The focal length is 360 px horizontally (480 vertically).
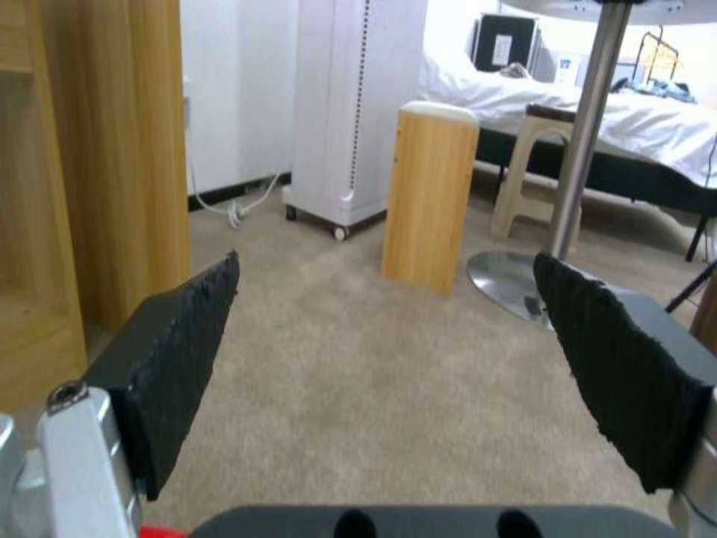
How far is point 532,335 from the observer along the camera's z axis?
1019mm

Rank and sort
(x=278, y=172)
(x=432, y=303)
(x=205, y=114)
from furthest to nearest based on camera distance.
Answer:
(x=278, y=172) > (x=205, y=114) > (x=432, y=303)

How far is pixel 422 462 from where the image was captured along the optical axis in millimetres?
623

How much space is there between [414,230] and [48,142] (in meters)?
0.879

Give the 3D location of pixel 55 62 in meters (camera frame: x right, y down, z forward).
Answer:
(-0.552, -0.271, 0.642)

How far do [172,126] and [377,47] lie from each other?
897 mm

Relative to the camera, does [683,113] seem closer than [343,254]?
No

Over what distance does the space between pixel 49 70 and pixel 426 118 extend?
0.858 m

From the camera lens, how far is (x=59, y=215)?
1.926 feet

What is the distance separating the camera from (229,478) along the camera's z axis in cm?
54.9

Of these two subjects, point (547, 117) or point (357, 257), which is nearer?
point (357, 257)

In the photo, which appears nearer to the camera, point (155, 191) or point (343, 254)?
point (155, 191)

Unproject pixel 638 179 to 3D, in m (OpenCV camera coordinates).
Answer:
(1.440, -0.329, 1.874)

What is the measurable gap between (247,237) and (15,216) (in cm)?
68.9

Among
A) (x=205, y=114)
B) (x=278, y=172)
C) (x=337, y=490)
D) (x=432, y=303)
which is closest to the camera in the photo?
(x=337, y=490)

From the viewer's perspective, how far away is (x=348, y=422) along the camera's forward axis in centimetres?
67.2

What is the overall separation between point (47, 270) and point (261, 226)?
786mm

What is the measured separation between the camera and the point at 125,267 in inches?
27.38

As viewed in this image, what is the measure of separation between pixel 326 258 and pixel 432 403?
0.618 metres

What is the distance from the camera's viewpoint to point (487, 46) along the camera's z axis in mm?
4691

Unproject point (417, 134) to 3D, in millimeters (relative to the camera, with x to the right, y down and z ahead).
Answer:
(162, -288, 1072)

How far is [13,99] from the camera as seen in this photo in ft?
1.825

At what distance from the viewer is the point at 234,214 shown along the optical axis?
138.0 centimetres
